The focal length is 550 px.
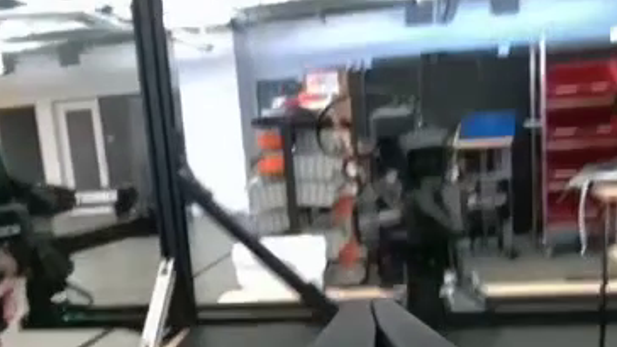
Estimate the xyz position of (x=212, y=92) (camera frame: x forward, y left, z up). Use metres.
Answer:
(5.287, 0.903, 0.754)

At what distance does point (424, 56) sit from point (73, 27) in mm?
3148

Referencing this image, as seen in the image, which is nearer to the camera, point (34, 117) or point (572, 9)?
point (572, 9)

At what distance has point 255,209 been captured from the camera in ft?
9.50

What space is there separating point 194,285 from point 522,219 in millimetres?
4026

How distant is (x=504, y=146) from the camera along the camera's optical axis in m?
4.32

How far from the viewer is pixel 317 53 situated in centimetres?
505.7

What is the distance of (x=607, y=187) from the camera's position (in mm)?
2519

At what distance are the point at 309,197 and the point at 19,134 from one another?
3.52 m

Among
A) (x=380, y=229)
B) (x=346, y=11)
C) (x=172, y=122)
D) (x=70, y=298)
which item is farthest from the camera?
(x=346, y=11)

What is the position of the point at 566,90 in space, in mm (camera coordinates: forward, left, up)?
(4276, -1997, 634)

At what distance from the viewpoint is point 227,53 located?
526.5cm

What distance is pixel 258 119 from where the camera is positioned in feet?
9.38

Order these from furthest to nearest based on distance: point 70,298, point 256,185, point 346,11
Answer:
point 346,11, point 256,185, point 70,298

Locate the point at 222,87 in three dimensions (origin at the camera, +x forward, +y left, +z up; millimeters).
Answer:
(5279, 806, 800)

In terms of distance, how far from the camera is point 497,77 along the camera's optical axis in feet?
14.86

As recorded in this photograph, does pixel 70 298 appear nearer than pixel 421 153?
No

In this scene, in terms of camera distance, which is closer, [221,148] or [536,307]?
[536,307]

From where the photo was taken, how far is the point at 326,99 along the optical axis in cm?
329.2

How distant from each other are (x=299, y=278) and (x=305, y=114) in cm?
214.5

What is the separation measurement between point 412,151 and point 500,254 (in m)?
3.84

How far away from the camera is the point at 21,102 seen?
200.70 inches

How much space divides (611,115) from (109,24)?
14.059 ft
